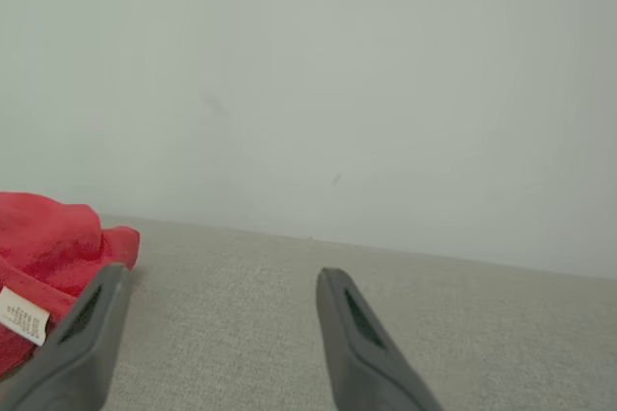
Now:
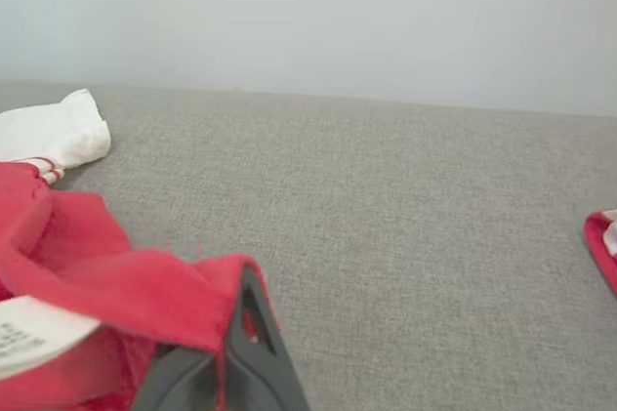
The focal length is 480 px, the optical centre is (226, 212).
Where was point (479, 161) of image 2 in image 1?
[607, 327]
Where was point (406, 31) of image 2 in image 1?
[482, 199]
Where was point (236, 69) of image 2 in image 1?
[312, 221]
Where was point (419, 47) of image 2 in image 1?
[494, 213]
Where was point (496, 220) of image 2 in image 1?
out of view
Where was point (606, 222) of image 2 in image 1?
out of view
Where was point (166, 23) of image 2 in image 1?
[251, 175]
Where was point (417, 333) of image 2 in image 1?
out of view
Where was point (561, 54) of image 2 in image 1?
out of view
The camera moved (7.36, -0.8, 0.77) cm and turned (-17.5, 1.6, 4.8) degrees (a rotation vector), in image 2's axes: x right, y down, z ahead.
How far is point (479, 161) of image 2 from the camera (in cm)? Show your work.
Match in image 1: (607, 327)
Lens distortion: too large to triangulate
Estimated depth ≈ 29.8 cm
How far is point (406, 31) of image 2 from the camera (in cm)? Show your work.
Match in image 1: (482, 199)
Lens distortion: small
Corrected for the turn = (482, 199) rotated by (17.5, -1.6, -4.8) degrees = (472, 25)
Shift in x = 472 − 406 = 66 px
Pixels from centre = 472 − 226 = 246 px
Depth = (focal length × move right − pixels from centre × move ahead) ÷ shift = (480 × 7.36 − 246 × 0.77) ÷ 66 = (3532.8 − 189.42) ÷ 66 = 3343.38 ÷ 66 = 50.7 cm
